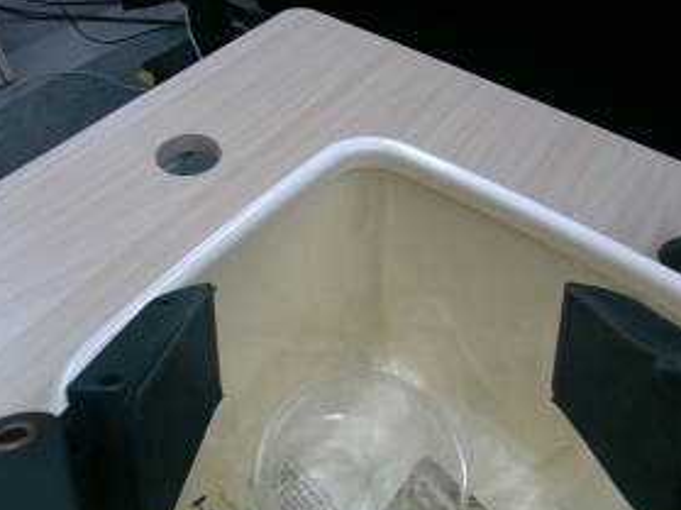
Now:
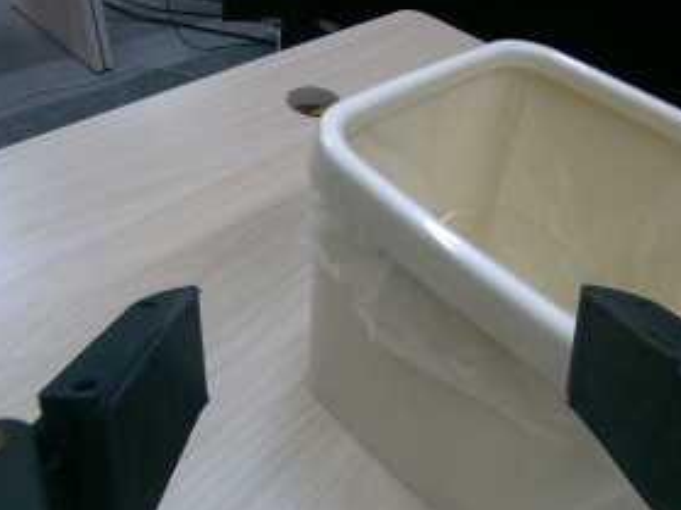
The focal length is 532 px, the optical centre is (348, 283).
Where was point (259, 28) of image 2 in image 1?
[167, 9]
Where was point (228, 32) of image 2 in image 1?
[133, 19]
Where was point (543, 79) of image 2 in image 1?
[397, 175]
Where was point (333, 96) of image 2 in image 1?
[209, 141]
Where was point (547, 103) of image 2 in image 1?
[410, 199]
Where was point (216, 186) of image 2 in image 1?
[77, 295]
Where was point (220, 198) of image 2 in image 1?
[84, 311]
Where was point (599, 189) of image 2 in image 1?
[485, 288]
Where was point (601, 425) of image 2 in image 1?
on the gripper
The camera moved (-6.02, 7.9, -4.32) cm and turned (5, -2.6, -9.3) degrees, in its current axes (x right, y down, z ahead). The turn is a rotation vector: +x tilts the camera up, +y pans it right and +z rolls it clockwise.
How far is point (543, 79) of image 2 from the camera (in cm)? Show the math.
Same point in image 1: (397, 175)
Lens distortion: small
With the camera's turn undone = (397, 175) rotated by (-5, 2.6, 9.3) degrees = (434, 233)
Shift in y = 233 − 79 = 154 px
Pixels from centre = 233 − 283 = -50 px
Depth = (focal length × move down − pixels from centre × move ahead) / shift = (532 × 7.9 − (-50) × (-4.32)) / 154 = (4202.8 − 216) / 154 = 3986.8 / 154 = 25.9 cm
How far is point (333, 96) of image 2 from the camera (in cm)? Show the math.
Same point in image 1: (209, 141)
Lens distortion: small
With the camera's turn undone = (209, 141) rotated by (-5, 2.6, 9.3) degrees = (257, 173)
Shift in y = 173 − 96 = 77 px
Pixels from centre = 173 − 283 = -110 px
Depth = (focal length × move down − pixels from centre × move ahead) / shift = (532 × 7.9 − (-110) × (-4.32)) / 77 = (4202.8 − 475.2) / 77 = 3727.6 / 77 = 48.4 cm
